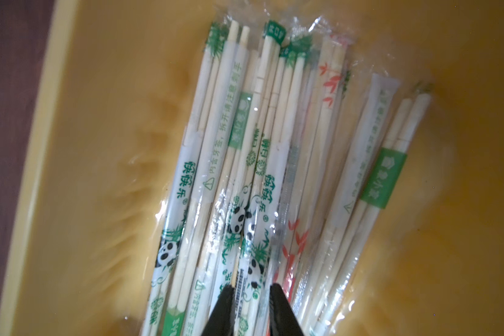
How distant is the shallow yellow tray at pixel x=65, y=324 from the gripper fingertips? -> 9.2 centimetres
